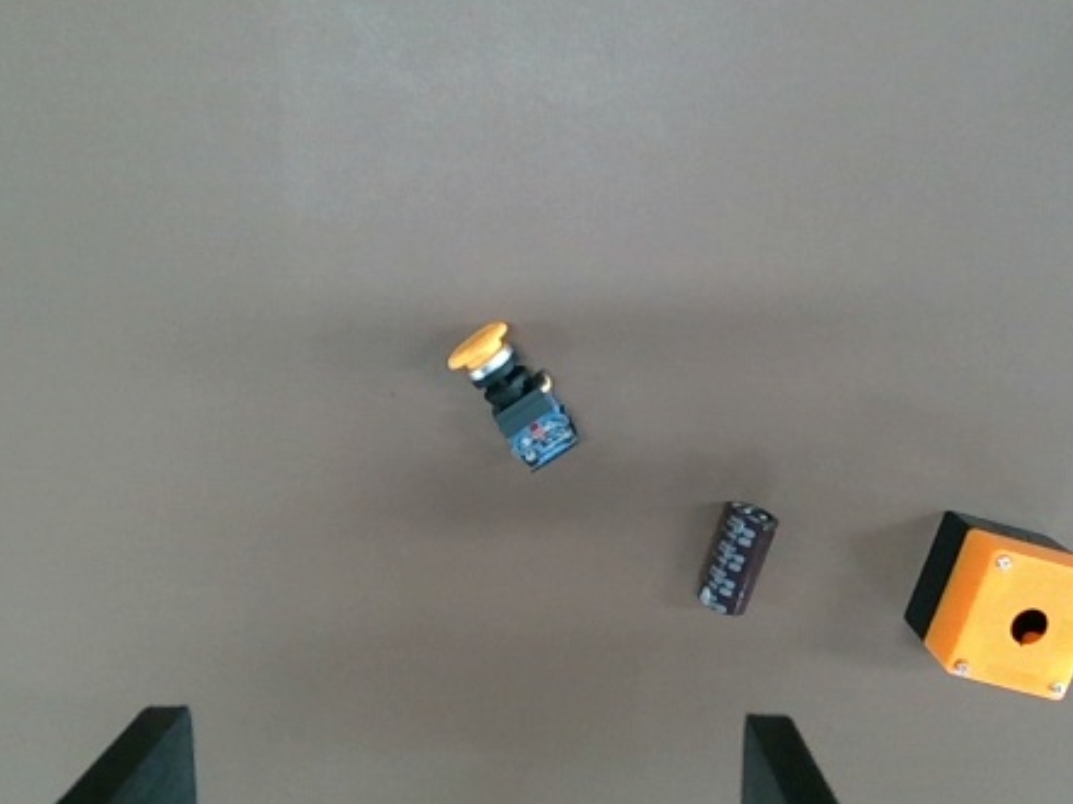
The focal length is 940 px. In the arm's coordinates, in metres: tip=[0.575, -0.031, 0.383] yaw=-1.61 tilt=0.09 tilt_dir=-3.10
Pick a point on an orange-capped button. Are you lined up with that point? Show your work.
Orange-capped button: at (517, 398)
Where the gripper would land: (508, 373)
Error right in the image ≈ 0.005 m
Error up in the image ≈ -0.014 m
Image right, in the arm's axes = (cos(yaw), sin(yaw)) = (cos(-1.61), sin(-1.61)) = (-0.039, -0.999)
Image up, in the arm's axes = (-sin(yaw), cos(yaw)) = (0.999, -0.039)
Move = error right × image right + error up × image up = 0.005 × (-0.039, -0.999) + (-0.014) × (0.999, -0.039) = (-0.014, -0.004) m
Goal = tip + move = (0.575, -0.031) + (-0.014, -0.004) = (0.561, -0.035) m
Distance to move = √((-0.014)² + (-0.004)²) = 0.015 m
Lined up (within 0.02 m)? 0.015 < 0.02, so yes
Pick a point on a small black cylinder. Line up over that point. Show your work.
Small black cylinder: at (737, 555)
Where the gripper would land: (508, 373)
Error right in the image ≈ 0.131 m
Error up in the image ≈ -0.109 m
Image right, in the arm's axes = (cos(yaw), sin(yaw)) = (cos(-1.61), sin(-1.61)) = (-0.039, -0.999)
Image up, in the arm's axes = (-sin(yaw), cos(yaw)) = (0.999, -0.039)
Move = error right × image right + error up × image up = 0.131 × (-0.039, -0.999) + (-0.109) × (0.999, -0.039) = (-0.114, -0.127) m
Goal = tip + move = (0.575, -0.031) + (-0.114, -0.127) = (0.461, -0.158) m
Distance to move = √((-0.114)² + (-0.127)²) = 0.171 m
Lined up before the move (within 0.02 m)? 0.171 ≥ 0.02, so no
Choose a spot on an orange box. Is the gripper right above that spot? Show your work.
Orange box: at (1011, 606)
Where the gripper would land: (508, 373)
Error right in the image ≈ 0.277 m
Error up in the image ≈ -0.128 m
Image right, in the arm's axes = (cos(yaw), sin(yaw)) = (cos(-1.61), sin(-1.61)) = (-0.039, -0.999)
Image up, in the arm's axes = (-sin(yaw), cos(yaw)) = (0.999, -0.039)
Move = error right × image right + error up × image up = 0.277 × (-0.039, -0.999) + (-0.128) × (0.999, -0.039) = (-0.139, -0.272) m
Goal = tip + move = (0.575, -0.031) + (-0.139, -0.272) = (0.436, -0.303) m
Distance to move = √((-0.139)² + (-0.272)²) = 0.305 m
Lined up (within 0.02 m)? 0.305 ≥ 0.02, so no
